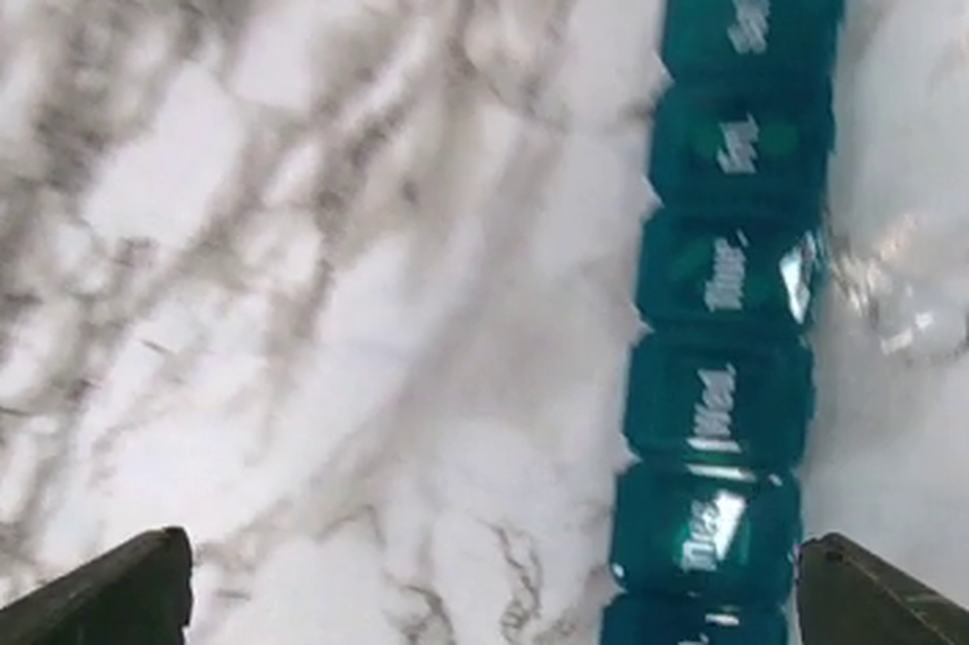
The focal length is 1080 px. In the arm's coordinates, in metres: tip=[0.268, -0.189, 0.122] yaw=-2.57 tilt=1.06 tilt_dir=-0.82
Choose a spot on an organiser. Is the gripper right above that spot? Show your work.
Organiser: pixel (717, 413)
Spot straight below the gripper: (627, 571)
Offset right in the picture ≈ 0.021 m
Offset up in the picture ≈ 0.033 m
Picture right, in the arm's axes = (cos(yaw), sin(yaw)) = (cos(-2.57), sin(-2.57)) = (-0.841, -0.541)
Picture up, in the arm's axes = (-sin(yaw), cos(yaw)) = (0.541, -0.841)
Move = offset right × picture right + offset up × picture up = 0.021 × (-0.841, -0.541) + 0.033 × (0.541, -0.841) = (0.000, -0.039) m
Target = tip + move = (0.268, -0.189) + (0.000, -0.039) = (0.268, -0.228) m
Distance to move = √(0.000² + (-0.039)²) = 0.039 m
Lined up (within 0.02 m)? 0.039 ≥ 0.02, so no
